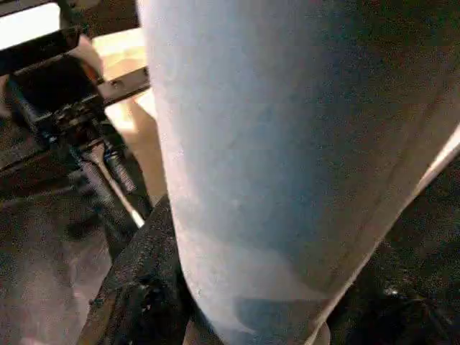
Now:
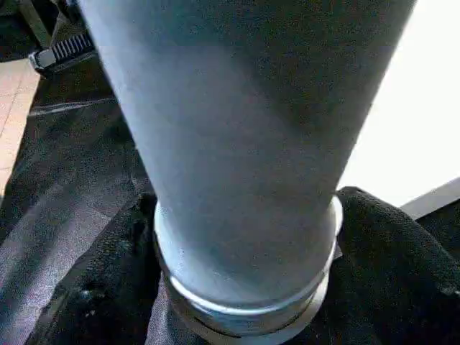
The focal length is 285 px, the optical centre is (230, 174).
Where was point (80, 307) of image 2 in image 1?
on the gripper
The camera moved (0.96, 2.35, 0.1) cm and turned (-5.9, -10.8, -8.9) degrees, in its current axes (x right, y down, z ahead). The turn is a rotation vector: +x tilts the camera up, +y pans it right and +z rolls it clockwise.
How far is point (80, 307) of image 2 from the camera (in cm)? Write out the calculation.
Match in image 1: it moves with the camera, so can't triangulate
Estimated depth ≈ 5.8 cm
